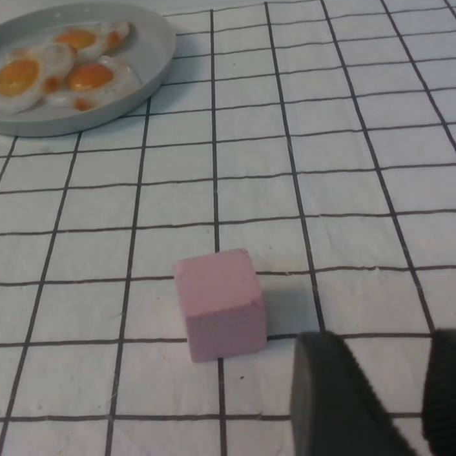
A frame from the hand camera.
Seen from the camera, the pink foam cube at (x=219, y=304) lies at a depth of 246 millimetres.
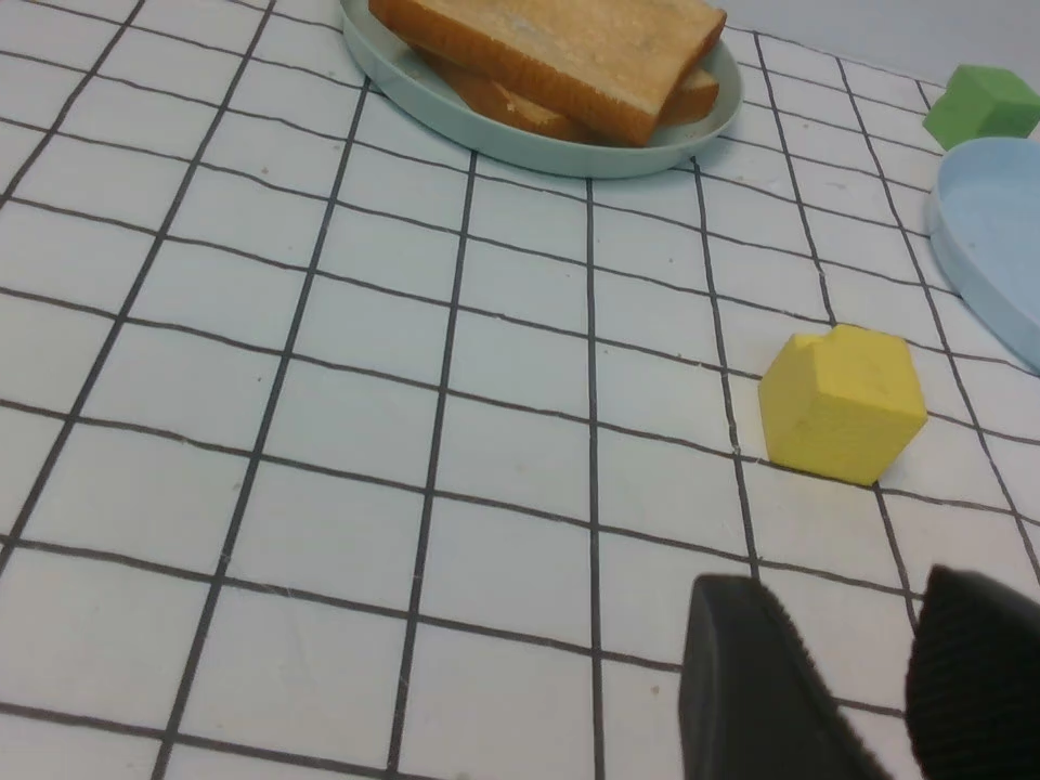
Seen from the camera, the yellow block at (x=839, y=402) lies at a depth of 283 millimetres.
